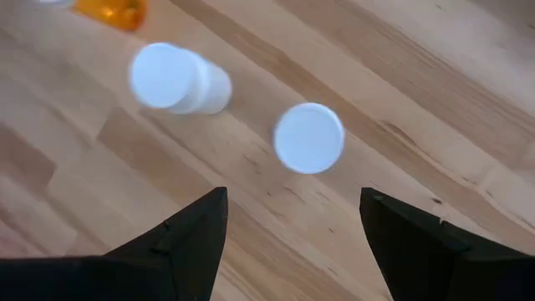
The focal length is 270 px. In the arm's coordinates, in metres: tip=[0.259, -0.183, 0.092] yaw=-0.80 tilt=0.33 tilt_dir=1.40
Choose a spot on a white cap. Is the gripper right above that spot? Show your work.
White cap: at (309, 135)
Where the gripper would land: (305, 181)
Offset right in the image ~ 0.002 m
Offset up in the image ~ 0.024 m
Image right, in the arm's axes = (cos(yaw), sin(yaw)) = (cos(-0.80), sin(-0.80)) = (0.697, -0.717)
Image up, in the arm's axes = (-sin(yaw), cos(yaw)) = (0.717, 0.697)
Move = offset right * image right + offset up * image up = 0.002 * (0.697, -0.717) + 0.024 * (0.717, 0.697) = (0.019, 0.015) m
Goal = tip + move = (0.259, -0.183) + (0.019, 0.015) = (0.278, -0.168) m
Length of the move = sqrt(0.019**2 + 0.015**2) = 0.024 m
Lined up (within 0.02 m)? 0.024 >= 0.02, so no
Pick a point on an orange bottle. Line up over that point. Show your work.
Orange bottle: at (121, 12)
Where the gripper would land: (305, 181)
Offset right in the image ~ -0.138 m
Offset up in the image ~ 0.110 m
Image right, in the arm's axes = (cos(yaw), sin(yaw)) = (cos(-0.80), sin(-0.80)) = (0.697, -0.717)
Image up, in the arm's axes = (-sin(yaw), cos(yaw)) = (0.717, 0.697)
Move = offset right * image right + offset up * image up = -0.138 * (0.697, -0.717) + 0.110 * (0.717, 0.697) = (-0.017, 0.176) m
Goal = tip + move = (0.259, -0.183) + (-0.017, 0.176) = (0.242, -0.007) m
Length of the move = sqrt((-0.017)**2 + 0.176**2) = 0.177 m
Lined up before the move (within 0.02 m)? 0.177 >= 0.02, so no
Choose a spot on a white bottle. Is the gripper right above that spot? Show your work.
White bottle: at (179, 84)
Where the gripper would land: (305, 181)
Offset right in the image ~ -0.068 m
Offset up in the image ~ 0.051 m
Image right, in the arm's axes = (cos(yaw), sin(yaw)) = (cos(-0.80), sin(-0.80)) = (0.697, -0.717)
Image up, in the arm's axes = (-sin(yaw), cos(yaw)) = (0.717, 0.697)
Move = offset right * image right + offset up * image up = -0.068 * (0.697, -0.717) + 0.051 * (0.717, 0.697) = (-0.011, 0.084) m
Goal = tip + move = (0.259, -0.183) + (-0.011, 0.084) = (0.248, -0.099) m
Length of the move = sqrt((-0.011)**2 + 0.084**2) = 0.085 m
Lined up (within 0.02 m)? 0.085 >= 0.02, so no
